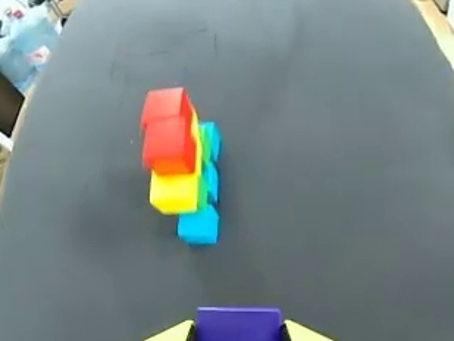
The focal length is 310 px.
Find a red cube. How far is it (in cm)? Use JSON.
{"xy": [169, 150], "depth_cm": 20.4}
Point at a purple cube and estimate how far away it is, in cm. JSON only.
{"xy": [238, 337], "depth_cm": 10.0}
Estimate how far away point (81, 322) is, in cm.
29.4
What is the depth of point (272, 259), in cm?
28.8
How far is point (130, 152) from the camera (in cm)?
35.6
